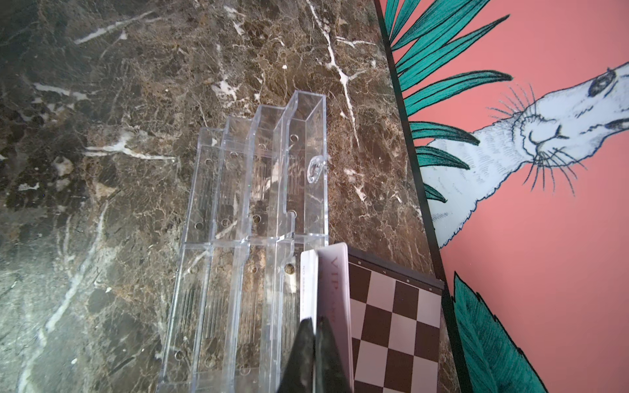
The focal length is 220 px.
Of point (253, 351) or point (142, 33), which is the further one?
point (142, 33)

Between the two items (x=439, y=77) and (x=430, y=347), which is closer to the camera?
(x=430, y=347)

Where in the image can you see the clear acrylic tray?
[259,190]

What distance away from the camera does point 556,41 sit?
0.20m

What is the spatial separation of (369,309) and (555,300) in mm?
173

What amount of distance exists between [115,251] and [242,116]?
0.555 feet

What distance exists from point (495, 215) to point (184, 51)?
39.1cm

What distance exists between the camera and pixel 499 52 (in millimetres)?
241

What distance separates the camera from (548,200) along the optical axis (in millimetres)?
205

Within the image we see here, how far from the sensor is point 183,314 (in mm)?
184

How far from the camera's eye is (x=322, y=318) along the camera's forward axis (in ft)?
0.29

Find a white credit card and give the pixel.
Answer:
(308, 282)

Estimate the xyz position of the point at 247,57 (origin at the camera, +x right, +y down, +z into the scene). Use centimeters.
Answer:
(-8.0, -17.0, 27.4)

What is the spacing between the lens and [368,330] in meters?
0.19

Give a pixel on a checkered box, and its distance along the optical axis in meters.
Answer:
(391, 323), 0.199 meters

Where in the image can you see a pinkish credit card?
[335, 282]

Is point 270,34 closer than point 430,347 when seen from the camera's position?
No

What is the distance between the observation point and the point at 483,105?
10.10 inches

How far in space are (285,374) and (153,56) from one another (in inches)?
12.13

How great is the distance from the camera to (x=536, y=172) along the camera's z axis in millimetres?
213

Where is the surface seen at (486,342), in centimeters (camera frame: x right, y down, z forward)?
(20.3, 15.1, 25.7)
